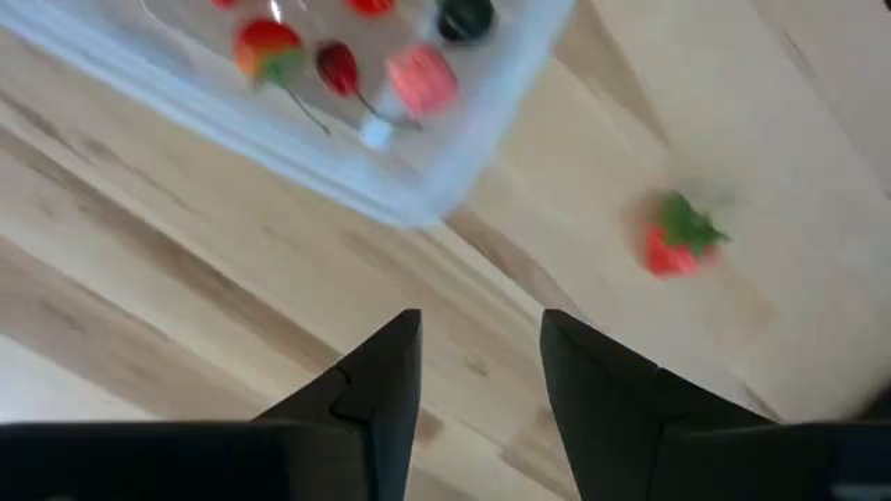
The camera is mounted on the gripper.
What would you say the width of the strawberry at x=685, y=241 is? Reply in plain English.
Just about 32 millimetres.
